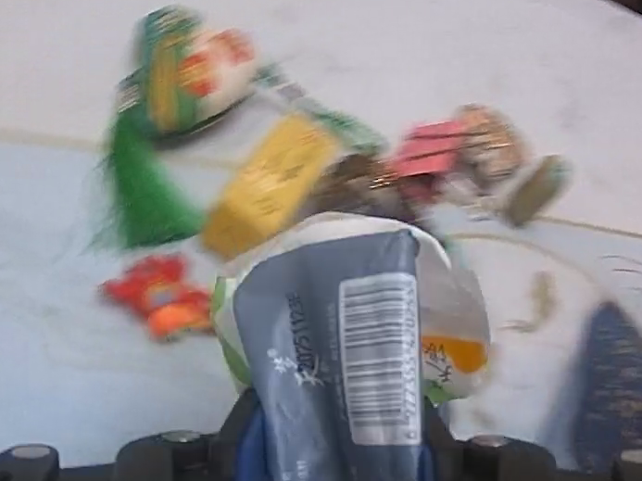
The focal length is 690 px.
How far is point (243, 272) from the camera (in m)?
0.150
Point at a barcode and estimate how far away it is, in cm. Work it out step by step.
Pixel: (379, 308)
Opposite edges: (375, 274), (385, 445)
Size in pixels = √((385 − 375)² + (445 − 274)²) = 171 px
Real size ≈ 3.1 cm
Depth = focal length × real size / size in pixels = 690 × 3.1 / 171 = 12.5 cm
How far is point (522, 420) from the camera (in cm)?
33.8
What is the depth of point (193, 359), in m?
0.292
